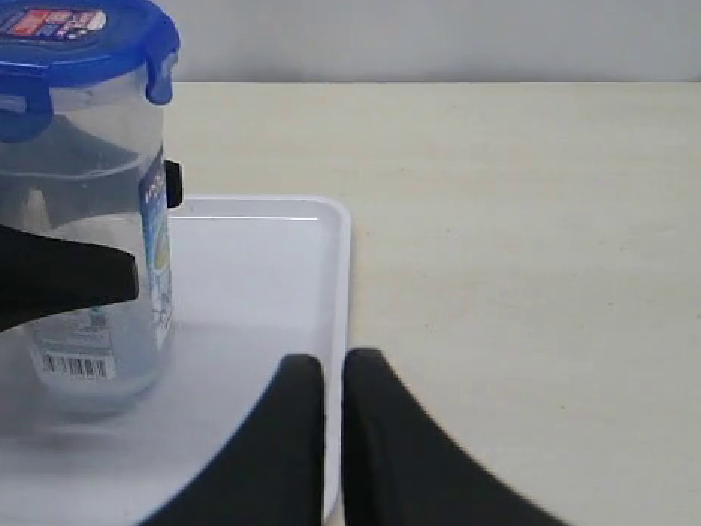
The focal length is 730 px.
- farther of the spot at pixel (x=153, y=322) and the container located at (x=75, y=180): the spot at pixel (x=153, y=322)
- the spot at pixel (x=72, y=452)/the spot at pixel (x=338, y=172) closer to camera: the spot at pixel (x=72, y=452)
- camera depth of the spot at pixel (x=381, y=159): 585 mm
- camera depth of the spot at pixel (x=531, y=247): 484 mm
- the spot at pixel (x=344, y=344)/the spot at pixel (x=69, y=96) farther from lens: the spot at pixel (x=344, y=344)
